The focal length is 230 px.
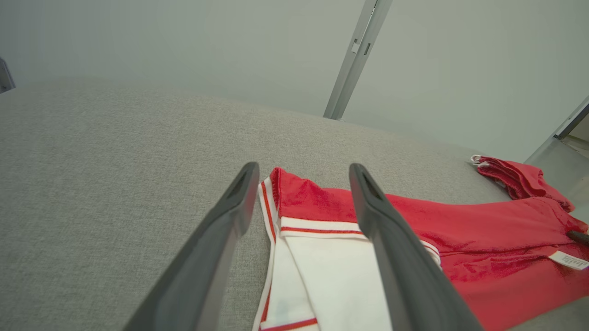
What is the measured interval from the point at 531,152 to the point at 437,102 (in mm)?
642

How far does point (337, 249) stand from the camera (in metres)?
0.22

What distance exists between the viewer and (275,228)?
21.7 cm

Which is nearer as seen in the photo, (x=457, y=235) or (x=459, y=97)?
(x=457, y=235)

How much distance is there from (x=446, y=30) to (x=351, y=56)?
30.0cm

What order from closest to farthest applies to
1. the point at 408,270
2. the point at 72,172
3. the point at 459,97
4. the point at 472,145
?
the point at 408,270 → the point at 72,172 → the point at 459,97 → the point at 472,145

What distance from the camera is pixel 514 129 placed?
0.91 m

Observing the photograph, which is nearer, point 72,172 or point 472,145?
point 72,172

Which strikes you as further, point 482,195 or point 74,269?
point 482,195

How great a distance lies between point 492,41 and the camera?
69.3cm

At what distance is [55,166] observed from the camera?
20.6cm

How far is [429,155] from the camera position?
1.486 feet

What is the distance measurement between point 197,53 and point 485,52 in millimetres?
918

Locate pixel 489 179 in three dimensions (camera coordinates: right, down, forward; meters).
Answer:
(0.395, 0.044, 0.440)

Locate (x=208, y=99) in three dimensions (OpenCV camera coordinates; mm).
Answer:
(-158, -108, 405)

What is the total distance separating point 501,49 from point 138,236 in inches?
41.96

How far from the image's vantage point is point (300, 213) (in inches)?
9.17

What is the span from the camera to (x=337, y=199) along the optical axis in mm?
253

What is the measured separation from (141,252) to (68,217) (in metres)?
0.07

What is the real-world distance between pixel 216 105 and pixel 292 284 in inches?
12.33

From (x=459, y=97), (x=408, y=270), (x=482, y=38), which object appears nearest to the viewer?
(x=408, y=270)

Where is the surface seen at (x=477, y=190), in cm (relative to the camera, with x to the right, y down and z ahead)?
(32.1, 5.7, 38.4)

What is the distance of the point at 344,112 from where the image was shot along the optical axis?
0.80 m
